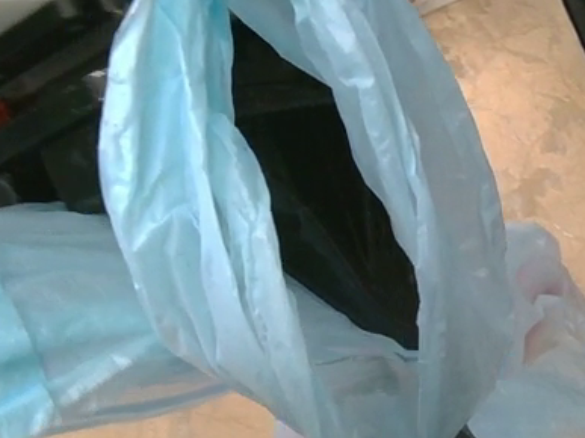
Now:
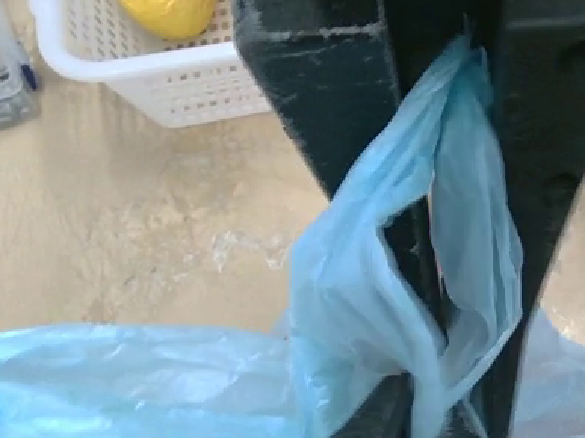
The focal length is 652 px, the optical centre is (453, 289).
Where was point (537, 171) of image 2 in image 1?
moved
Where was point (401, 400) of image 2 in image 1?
moved
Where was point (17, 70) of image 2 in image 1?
hidden
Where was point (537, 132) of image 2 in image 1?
moved
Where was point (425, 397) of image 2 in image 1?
moved
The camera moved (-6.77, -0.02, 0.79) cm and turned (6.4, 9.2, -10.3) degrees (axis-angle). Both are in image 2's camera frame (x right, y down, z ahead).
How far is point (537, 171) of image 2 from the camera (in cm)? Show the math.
Match in image 1: it moved, so can't triangulate
Depth ≈ 12.1 cm
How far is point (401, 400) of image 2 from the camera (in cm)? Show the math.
Match in image 1: it moved, so can't triangulate
Depth ≈ 12.5 cm
